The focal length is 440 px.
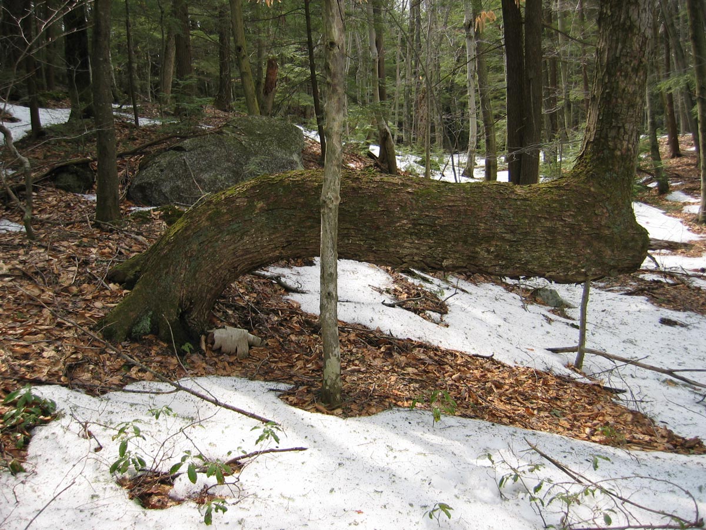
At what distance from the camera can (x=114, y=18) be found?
37.3ft

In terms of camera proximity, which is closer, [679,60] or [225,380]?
[225,380]

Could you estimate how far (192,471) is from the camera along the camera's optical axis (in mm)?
2270

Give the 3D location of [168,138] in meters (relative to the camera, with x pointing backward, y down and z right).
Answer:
(-7.52, -2.19, -3.18)

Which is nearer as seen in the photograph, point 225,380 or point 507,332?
point 225,380

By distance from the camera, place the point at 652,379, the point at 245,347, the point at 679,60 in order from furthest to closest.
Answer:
the point at 679,60, the point at 652,379, the point at 245,347

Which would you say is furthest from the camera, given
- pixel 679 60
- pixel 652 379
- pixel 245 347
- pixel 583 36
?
pixel 679 60

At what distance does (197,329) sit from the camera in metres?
4.05

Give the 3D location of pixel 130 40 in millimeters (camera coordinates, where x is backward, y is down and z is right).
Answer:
(-9445, -4848, -4823)

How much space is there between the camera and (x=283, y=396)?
141 inches

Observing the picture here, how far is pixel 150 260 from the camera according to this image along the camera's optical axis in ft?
13.4

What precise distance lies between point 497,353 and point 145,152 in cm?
652

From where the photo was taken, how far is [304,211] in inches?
152

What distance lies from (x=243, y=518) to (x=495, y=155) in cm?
978

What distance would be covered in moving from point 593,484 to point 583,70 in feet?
59.8

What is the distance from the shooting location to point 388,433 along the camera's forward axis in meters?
3.21

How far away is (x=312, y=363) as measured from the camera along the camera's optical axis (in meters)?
4.30

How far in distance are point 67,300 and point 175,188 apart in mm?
3193

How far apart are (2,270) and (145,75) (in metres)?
25.0

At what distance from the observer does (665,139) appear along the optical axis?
25.4m

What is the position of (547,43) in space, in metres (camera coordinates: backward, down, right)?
(-14.96, -7.60, 6.67)

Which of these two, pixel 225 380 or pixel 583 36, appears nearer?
pixel 225 380

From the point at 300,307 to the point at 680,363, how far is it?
498cm
